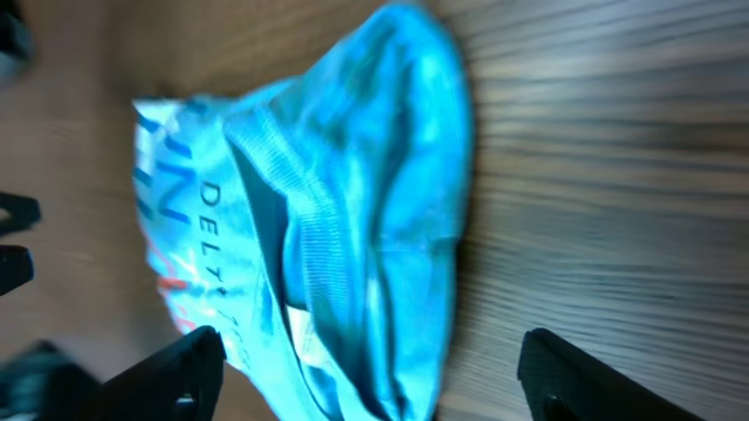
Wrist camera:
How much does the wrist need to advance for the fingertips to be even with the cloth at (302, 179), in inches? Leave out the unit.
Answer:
2.5
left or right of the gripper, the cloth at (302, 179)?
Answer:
left
